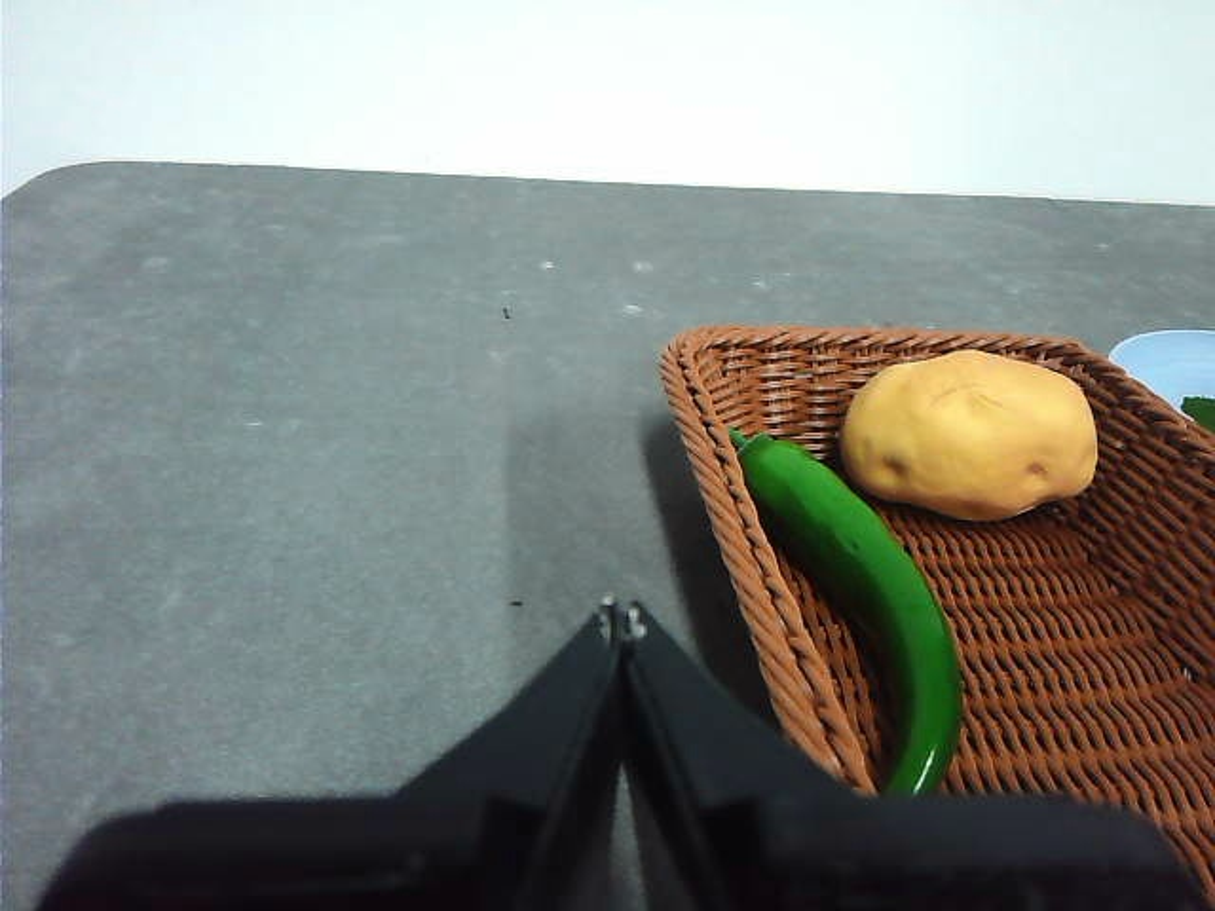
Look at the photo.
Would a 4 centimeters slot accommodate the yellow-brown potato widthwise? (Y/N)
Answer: N.
